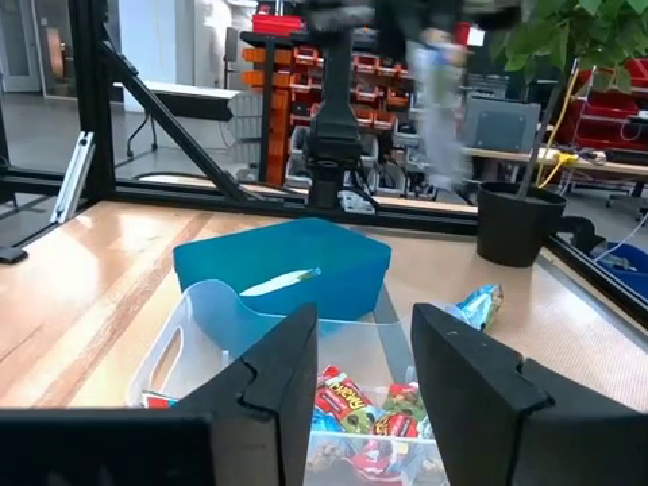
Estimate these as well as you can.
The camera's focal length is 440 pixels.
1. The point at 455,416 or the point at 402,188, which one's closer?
the point at 455,416
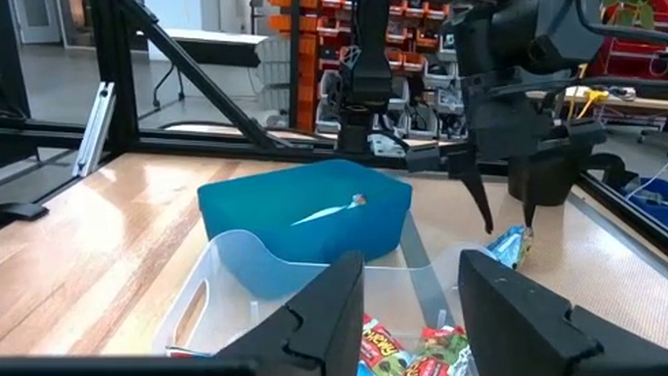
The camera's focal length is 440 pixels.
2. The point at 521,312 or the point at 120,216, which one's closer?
the point at 521,312
